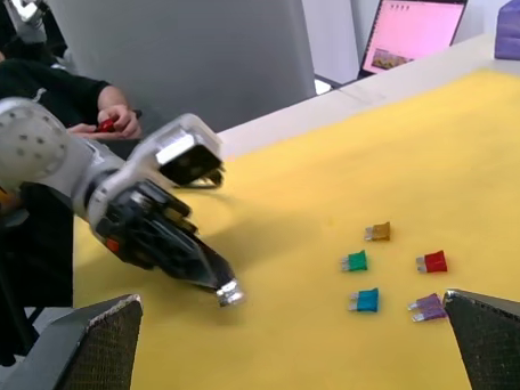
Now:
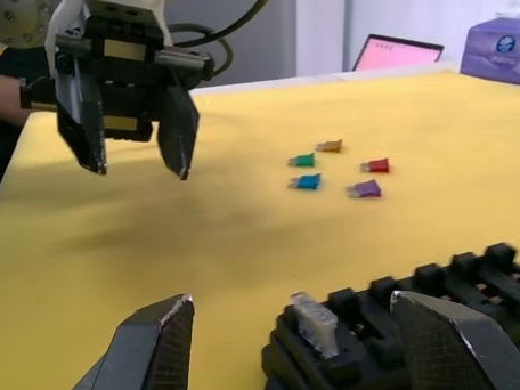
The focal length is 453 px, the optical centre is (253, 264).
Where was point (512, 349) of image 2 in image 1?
on the gripper
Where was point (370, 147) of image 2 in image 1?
[420, 227]
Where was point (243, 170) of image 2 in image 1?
[296, 285]
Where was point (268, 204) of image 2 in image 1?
[332, 341]
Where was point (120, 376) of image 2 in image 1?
on the gripper
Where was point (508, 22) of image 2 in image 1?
out of view
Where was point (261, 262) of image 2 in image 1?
out of view
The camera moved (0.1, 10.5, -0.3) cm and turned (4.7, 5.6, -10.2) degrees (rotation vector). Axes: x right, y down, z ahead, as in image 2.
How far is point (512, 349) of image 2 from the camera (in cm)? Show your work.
In image 1: it moves with the camera, so can't triangulate
Estimated depth ≈ 6.9 cm
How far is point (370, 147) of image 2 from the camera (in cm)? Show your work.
In image 1: (420, 227)
Lens distortion: small
Corrected for the turn = (420, 227) rotated by (-4.7, -5.6, 10.2) degrees = (372, 290)
Parallax in y = 290 − 147 = 143 px
Pixels from centre = 290 − 264 = 26 px
Depth = (focal length × move down − pixels from centre × move ahead) ÷ parallax = (453 × 10.5 − 26 × (-0.3)) ÷ 143 = (4756.5 − (-7.8)) ÷ 143 = 4764.3 ÷ 143 = 33.3 cm
